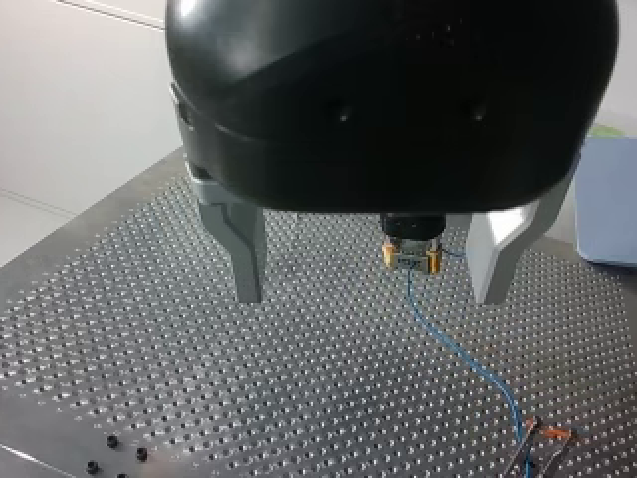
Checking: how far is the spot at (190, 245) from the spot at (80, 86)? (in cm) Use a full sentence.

The spot at (190, 245) and the spot at (80, 86) sit about 114.7 centimetres from each other.

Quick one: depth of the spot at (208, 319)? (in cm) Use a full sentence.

The spot at (208, 319) lies at roughly 70.9 centimetres from the camera.

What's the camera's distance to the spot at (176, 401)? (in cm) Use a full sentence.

The distance between the lens and the spot at (176, 401) is 59.9 centimetres.

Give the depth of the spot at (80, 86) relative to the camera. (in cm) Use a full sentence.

The spot at (80, 86) sits 175.8 centimetres from the camera.

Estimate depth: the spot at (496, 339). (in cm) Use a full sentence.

The spot at (496, 339) has a depth from the camera of 77.2 centimetres.

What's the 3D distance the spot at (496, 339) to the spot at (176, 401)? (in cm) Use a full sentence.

The straight-line distance between the spot at (496, 339) and the spot at (176, 401) is 41.0 centimetres.

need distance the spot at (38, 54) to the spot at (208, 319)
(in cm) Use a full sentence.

The straight-line distance between the spot at (38, 54) and the spot at (208, 319) is 137.6 centimetres.

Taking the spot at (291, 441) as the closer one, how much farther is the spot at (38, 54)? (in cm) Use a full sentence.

From the viewpoint, the spot at (38, 54) is farther than the spot at (291, 441) by approximately 116.5 centimetres.

